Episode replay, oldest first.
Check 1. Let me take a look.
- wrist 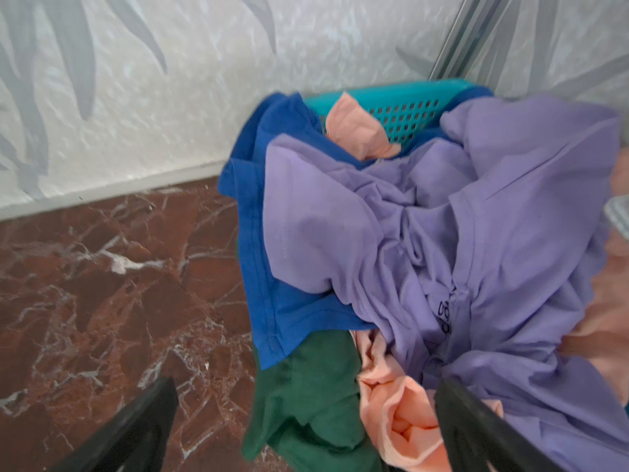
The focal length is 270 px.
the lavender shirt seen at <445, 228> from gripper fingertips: 199 mm
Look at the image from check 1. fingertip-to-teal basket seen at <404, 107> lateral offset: 134 mm to the right
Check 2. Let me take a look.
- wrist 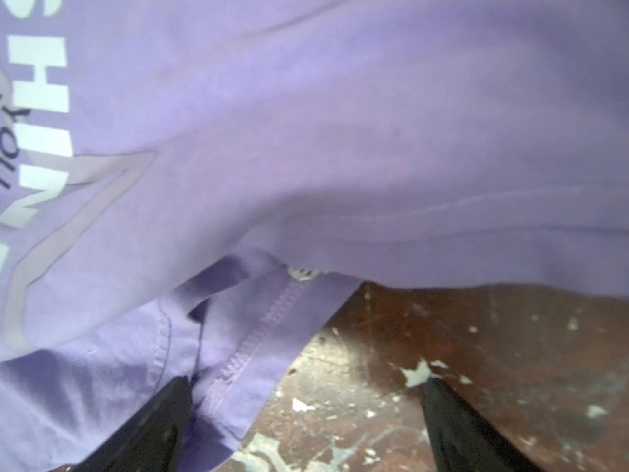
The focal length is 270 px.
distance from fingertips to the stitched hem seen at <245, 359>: 28 mm
